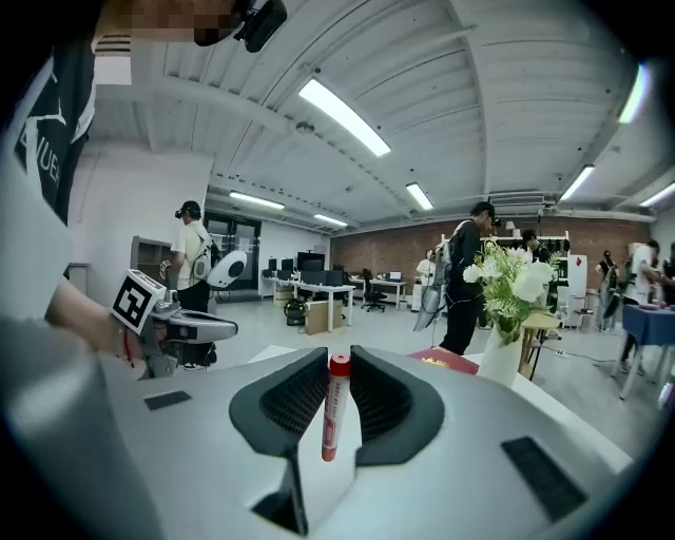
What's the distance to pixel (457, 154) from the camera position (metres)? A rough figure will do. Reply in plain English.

It's roughly 1.8 m from the lens.

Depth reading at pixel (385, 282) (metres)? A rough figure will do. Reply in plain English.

Around 4.7 m.

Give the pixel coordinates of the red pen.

(334, 405)

